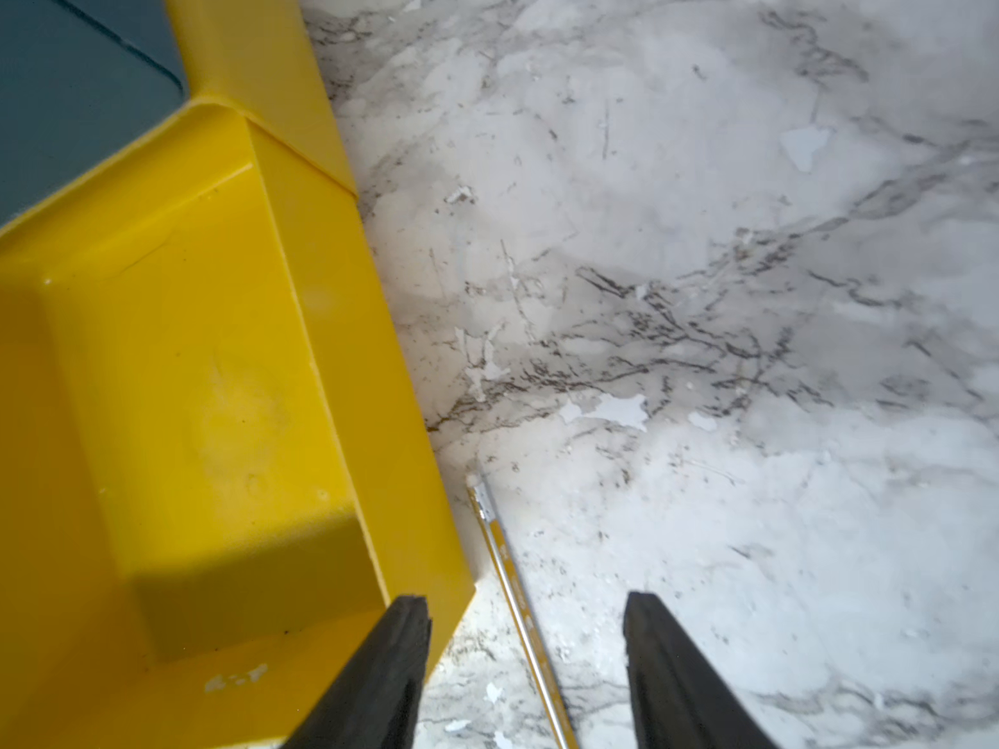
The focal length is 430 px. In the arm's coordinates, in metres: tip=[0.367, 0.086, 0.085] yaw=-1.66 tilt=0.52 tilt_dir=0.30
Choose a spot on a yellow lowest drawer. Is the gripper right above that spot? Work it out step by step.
Yellow lowest drawer: at (179, 497)
Where the gripper would land: (557, 519)
Gap right in the picture ≈ -0.183 m
Gap up in the picture ≈ -0.001 m
Picture right, in the arm's axes = (cos(yaw), sin(yaw)) = (cos(-1.66), sin(-1.66)) = (-0.089, -0.996)
Picture up, in the arm's axes = (-sin(yaw), cos(yaw)) = (0.996, -0.089)
Move = gap right · picture right + gap up · picture up = -0.183 · (-0.089, -0.996) + (-0.001) · (0.996, -0.089) = (0.015, 0.182) m
Goal = tip + move = (0.367, 0.086) + (0.015, 0.182) = (0.382, 0.268) m
Length of the move = √(0.015² + 0.182²) = 0.183 m
Lined up (within 0.02 m)? 0.183 ≥ 0.02, so no
